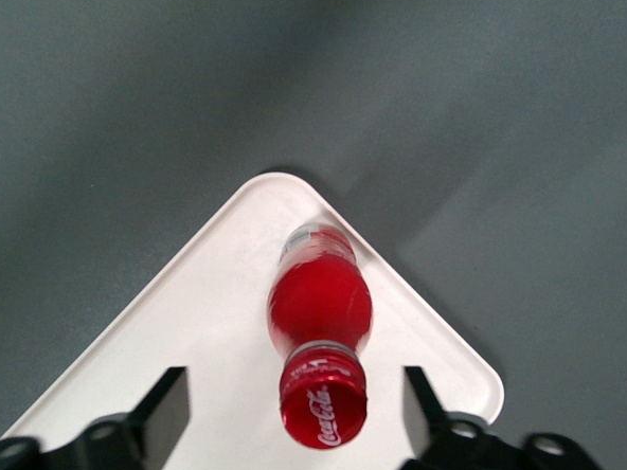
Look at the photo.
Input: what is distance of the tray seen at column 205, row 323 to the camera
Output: approx. 30.5 cm
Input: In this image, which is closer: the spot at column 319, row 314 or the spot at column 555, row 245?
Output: the spot at column 319, row 314
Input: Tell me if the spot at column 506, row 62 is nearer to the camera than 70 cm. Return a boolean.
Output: true
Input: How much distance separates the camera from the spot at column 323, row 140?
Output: approx. 28.5 cm
